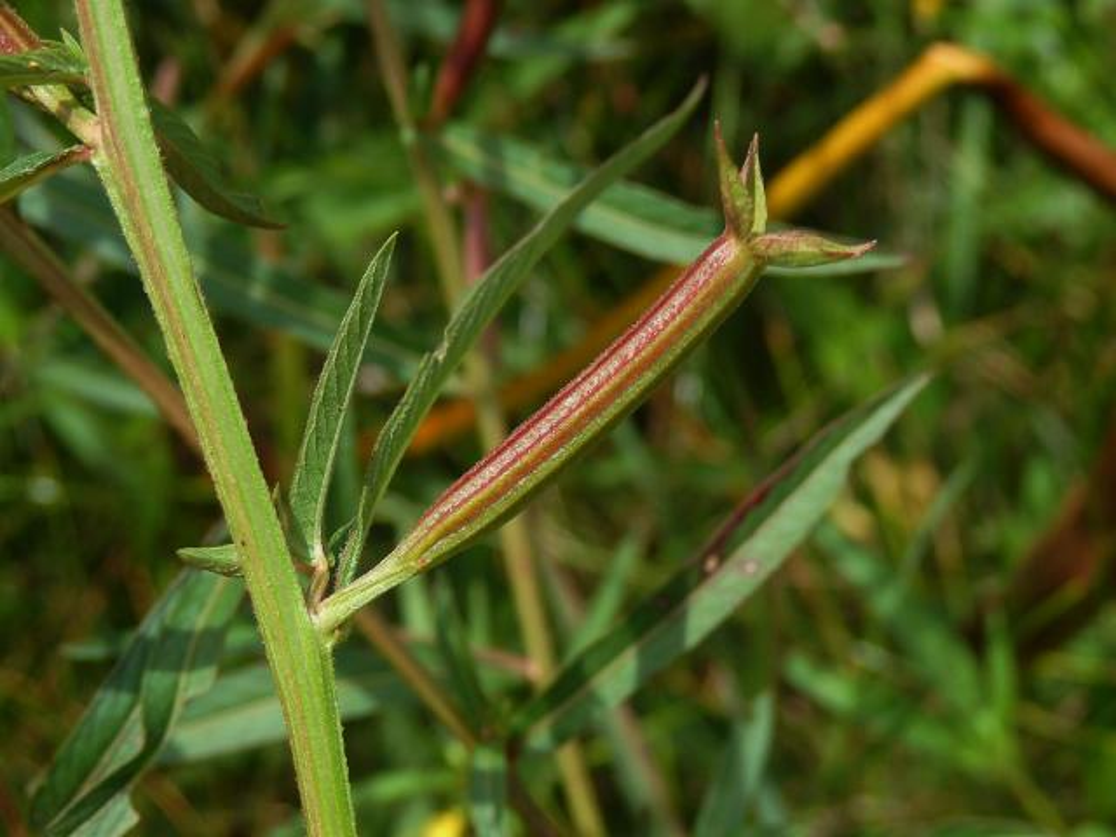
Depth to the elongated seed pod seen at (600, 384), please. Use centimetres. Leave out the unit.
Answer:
17.3
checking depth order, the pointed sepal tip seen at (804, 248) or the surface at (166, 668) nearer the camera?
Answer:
pointed sepal tip seen at (804, 248)
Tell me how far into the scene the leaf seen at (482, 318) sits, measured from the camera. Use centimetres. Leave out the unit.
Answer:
18.6
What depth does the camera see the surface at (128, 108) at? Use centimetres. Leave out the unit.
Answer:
16.8
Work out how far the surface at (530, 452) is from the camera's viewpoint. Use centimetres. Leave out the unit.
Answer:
17.4
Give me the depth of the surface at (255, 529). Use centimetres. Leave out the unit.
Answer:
16.8
